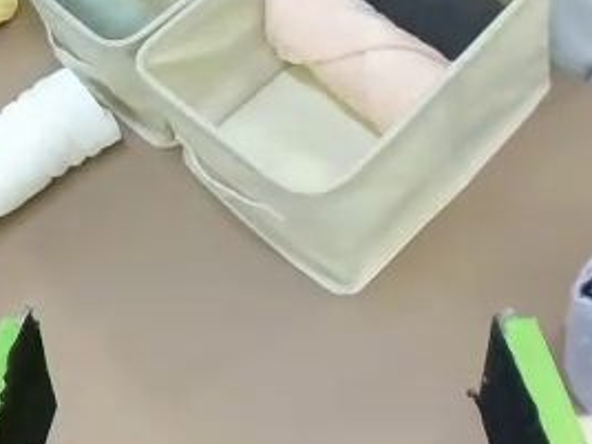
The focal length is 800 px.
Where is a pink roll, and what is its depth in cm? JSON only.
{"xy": [381, 69], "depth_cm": 64.0}
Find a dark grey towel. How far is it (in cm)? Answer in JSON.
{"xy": [429, 3], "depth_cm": 67.6}
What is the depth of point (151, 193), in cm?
72.0
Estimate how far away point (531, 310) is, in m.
0.56
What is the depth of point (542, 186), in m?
0.62
